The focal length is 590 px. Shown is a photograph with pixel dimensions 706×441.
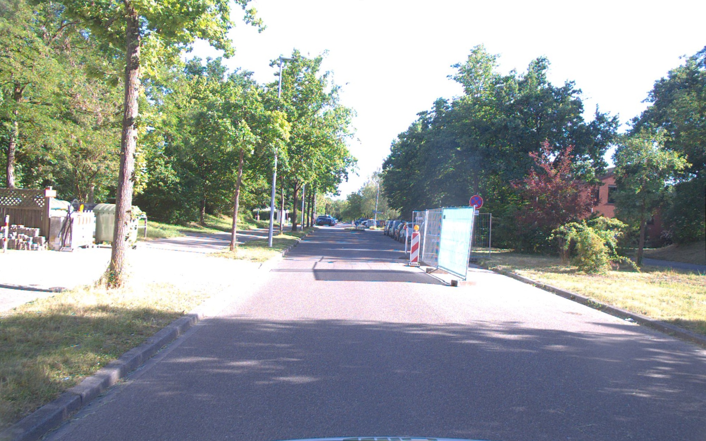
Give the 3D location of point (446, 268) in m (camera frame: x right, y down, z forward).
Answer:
(2.61, 1.46, 17.70)

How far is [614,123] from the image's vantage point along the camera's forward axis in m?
33.3

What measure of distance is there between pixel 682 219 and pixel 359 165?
2561 centimetres

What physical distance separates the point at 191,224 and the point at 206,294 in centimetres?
3625

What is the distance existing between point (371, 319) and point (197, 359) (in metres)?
3.48

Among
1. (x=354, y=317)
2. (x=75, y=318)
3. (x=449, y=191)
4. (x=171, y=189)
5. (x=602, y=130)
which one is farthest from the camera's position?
(x=449, y=191)

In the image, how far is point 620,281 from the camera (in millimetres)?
17505

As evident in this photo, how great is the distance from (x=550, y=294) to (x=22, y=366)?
11831 millimetres

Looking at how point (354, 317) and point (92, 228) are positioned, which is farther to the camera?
point (92, 228)

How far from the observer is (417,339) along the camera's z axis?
7835mm

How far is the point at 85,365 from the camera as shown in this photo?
564 cm

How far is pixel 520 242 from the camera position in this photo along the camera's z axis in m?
30.6

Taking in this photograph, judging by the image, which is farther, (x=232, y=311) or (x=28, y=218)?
(x=28, y=218)

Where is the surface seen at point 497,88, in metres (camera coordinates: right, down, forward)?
(8.55, -7.56, 36.50)

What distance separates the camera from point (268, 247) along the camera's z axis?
27.3m

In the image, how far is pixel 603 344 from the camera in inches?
323

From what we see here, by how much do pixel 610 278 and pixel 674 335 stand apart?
29.6 ft

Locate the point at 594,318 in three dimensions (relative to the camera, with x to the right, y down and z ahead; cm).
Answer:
(432, 176, 1088)

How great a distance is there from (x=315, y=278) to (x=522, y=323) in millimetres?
7400

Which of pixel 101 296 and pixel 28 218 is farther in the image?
pixel 28 218

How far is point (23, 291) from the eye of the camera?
10.2 metres

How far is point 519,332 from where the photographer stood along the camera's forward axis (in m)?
8.80

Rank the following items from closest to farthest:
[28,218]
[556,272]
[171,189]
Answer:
[28,218] < [556,272] < [171,189]
